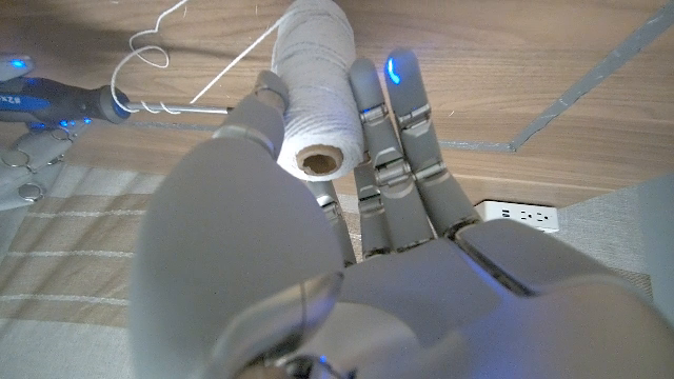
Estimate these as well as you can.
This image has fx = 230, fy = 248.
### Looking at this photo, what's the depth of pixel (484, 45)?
Depth: 20cm.

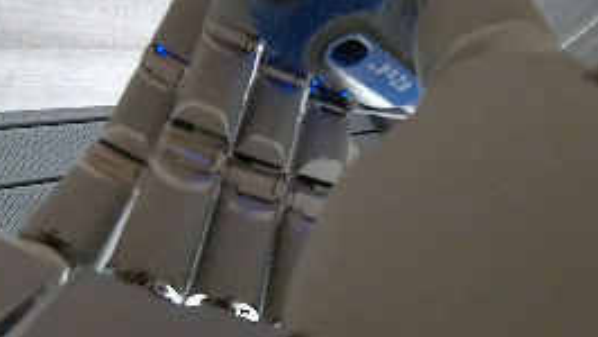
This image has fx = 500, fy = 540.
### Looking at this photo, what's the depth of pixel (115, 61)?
Depth: 79cm.

